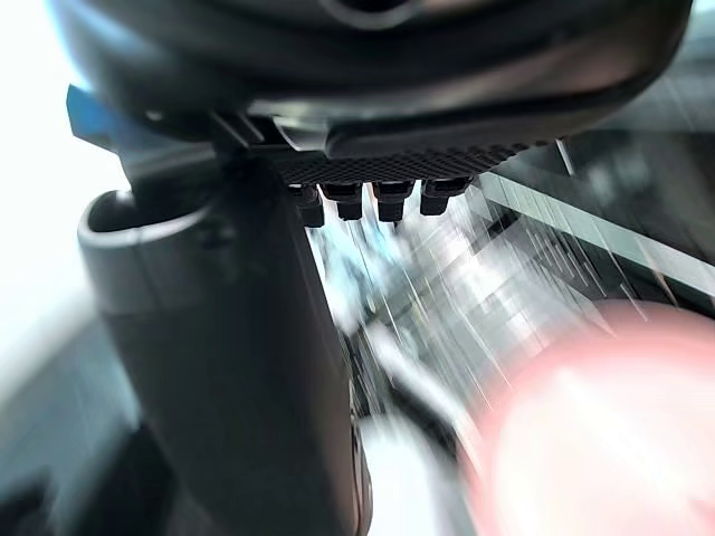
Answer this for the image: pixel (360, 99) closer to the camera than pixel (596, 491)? yes
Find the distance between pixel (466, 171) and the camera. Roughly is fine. around 9 centimeters
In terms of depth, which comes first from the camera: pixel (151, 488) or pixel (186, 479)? pixel (186, 479)
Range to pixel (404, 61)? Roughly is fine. around 4 centimeters
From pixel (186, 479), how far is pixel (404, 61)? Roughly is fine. around 8 centimeters
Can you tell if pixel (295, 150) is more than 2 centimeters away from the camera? yes
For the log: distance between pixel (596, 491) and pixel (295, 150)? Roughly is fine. around 25 centimeters
